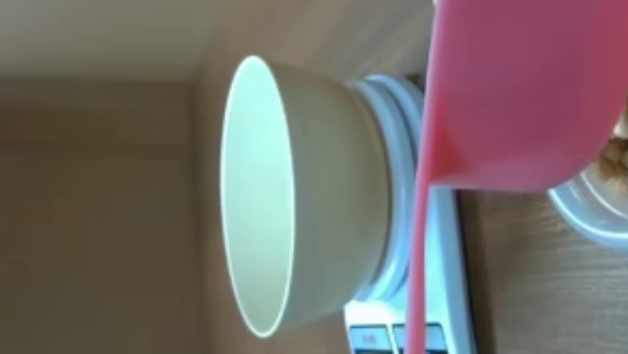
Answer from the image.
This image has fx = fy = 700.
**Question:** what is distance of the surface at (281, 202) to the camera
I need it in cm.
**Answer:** 49.9

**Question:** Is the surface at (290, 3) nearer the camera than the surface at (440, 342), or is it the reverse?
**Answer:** surface at (440, 342)

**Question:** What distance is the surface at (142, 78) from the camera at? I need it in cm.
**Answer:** 120.6

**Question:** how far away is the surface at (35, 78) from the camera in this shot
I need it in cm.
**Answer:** 116.7

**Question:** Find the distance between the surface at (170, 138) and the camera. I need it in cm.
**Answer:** 122.4

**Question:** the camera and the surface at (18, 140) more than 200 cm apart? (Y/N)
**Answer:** N

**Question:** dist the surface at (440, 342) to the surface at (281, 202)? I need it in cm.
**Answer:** 16.8

